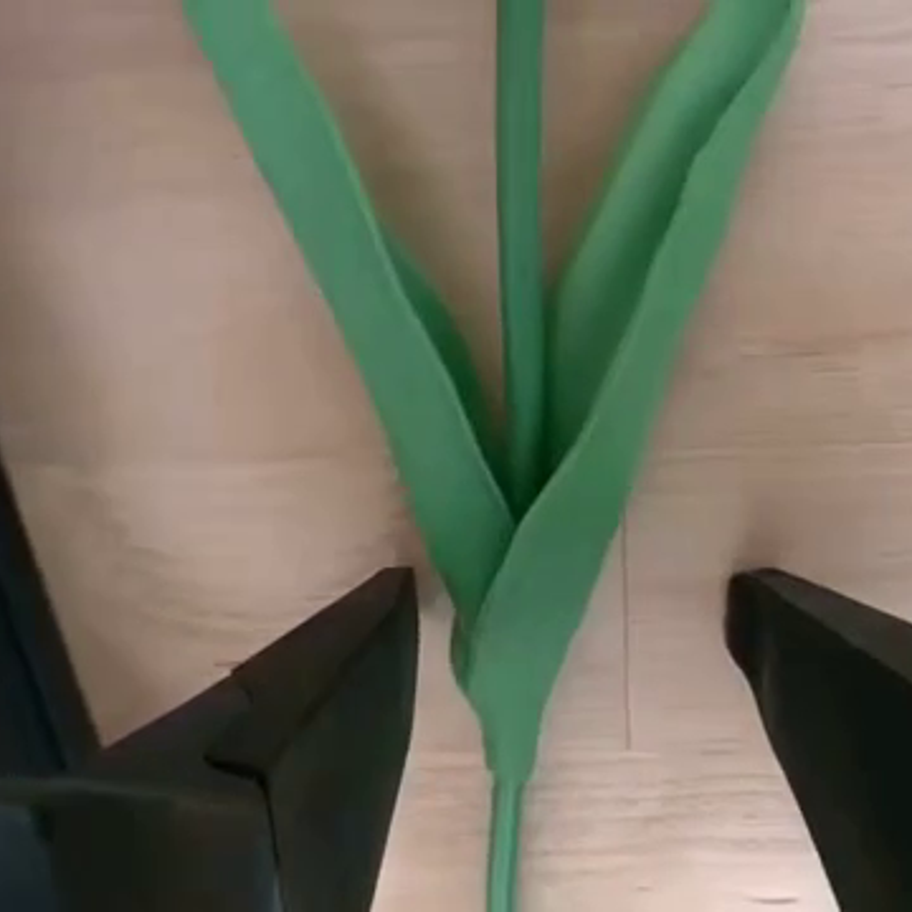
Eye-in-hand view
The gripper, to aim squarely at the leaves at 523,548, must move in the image up.
